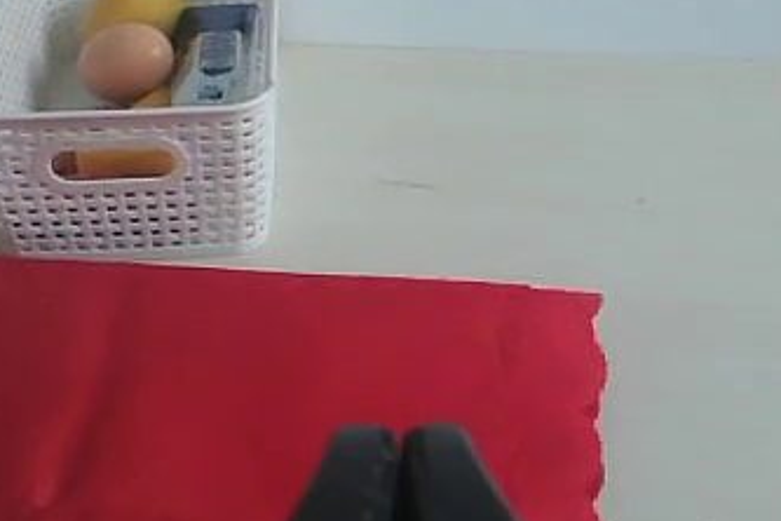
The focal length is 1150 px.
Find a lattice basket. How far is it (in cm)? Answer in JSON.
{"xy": [200, 200], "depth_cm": 53.1}
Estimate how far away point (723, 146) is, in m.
0.616
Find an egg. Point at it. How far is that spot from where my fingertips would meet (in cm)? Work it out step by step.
Where the fingertips would meet: pixel (405, 513), depth ≈ 12.0 cm
Egg: pixel (127, 57), depth ≈ 60.3 cm
Forward = object depth - fingertip depth = 60.3 - 12.0 = 48.3 cm
Right of the fingertips ≈ -13.9 cm
Down from the fingertips ≈ -10.2 cm
Straight-line distance = √(forward² + right² + down²) = √(48.3² + (-13.9)² + (-10.2)²) = 51.3 cm
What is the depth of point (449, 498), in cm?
9.8
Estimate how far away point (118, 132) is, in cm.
50.0
